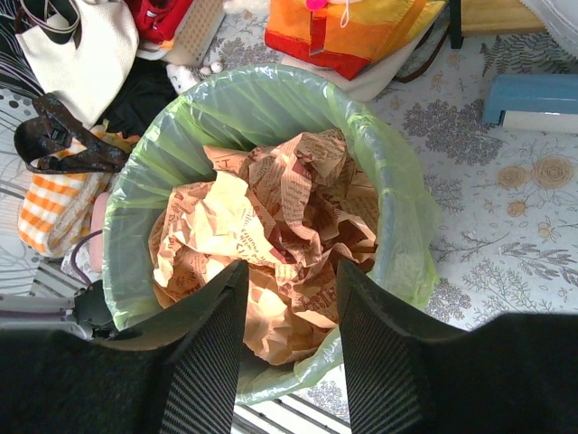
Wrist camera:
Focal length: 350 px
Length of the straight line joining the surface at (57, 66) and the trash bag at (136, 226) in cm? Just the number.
60.0

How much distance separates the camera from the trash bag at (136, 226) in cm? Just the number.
29.1

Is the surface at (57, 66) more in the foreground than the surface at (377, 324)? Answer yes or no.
no

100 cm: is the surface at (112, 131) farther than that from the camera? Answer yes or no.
no

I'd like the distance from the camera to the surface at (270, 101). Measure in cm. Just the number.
28.2

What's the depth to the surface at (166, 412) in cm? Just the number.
6.1

